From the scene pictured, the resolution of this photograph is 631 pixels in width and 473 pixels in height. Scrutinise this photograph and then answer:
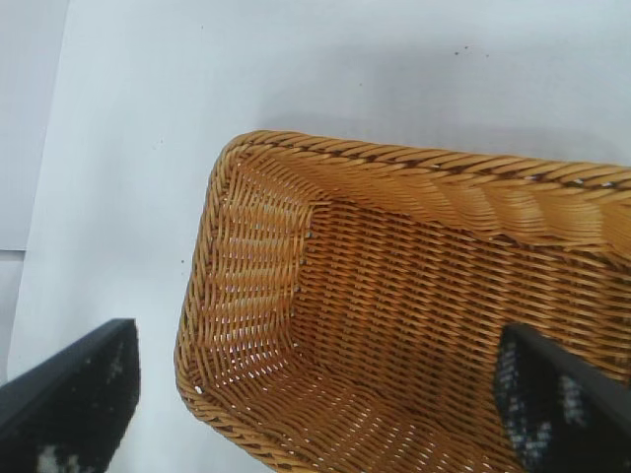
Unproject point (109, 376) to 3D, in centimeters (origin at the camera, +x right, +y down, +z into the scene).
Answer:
(-4.3, 3.1, 10.5)

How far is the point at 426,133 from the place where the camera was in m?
0.344

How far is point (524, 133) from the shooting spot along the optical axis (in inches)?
12.07

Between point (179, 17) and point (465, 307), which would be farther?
point (179, 17)

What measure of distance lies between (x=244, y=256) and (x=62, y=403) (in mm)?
272

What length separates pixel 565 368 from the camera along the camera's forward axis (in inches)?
3.80

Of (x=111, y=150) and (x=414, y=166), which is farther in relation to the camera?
(x=111, y=150)

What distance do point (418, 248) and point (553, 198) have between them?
0.396ft

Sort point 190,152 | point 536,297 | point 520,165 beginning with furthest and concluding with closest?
point 190,152, point 536,297, point 520,165

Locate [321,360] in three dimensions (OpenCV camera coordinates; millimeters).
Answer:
(2, 97, 362)

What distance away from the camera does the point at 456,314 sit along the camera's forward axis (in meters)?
0.308

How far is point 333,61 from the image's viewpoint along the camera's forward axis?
1.309 feet

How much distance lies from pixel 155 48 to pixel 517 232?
43.1 centimetres

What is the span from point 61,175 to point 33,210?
73mm

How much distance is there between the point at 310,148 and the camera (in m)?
0.294

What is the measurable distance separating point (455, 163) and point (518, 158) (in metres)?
0.028

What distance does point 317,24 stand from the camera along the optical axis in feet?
1.358

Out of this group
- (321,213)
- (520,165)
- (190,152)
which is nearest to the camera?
(520,165)

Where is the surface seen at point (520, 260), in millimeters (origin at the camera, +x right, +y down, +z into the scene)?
(115, 20, 289)

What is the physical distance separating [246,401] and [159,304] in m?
0.190

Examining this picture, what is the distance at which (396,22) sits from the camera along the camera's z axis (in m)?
0.370

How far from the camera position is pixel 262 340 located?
37.7 centimetres

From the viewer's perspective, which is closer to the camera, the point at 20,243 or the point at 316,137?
the point at 316,137
